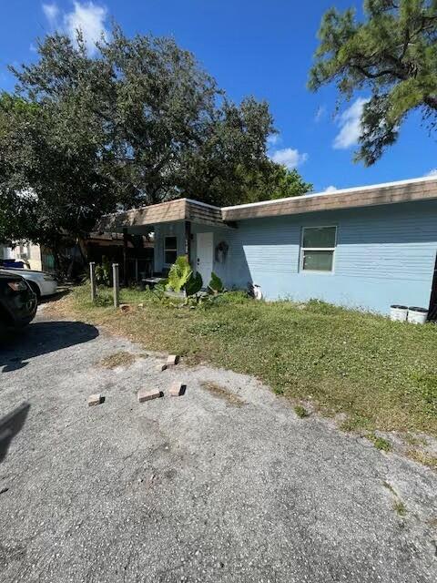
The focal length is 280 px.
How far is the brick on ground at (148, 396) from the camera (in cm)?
316.8
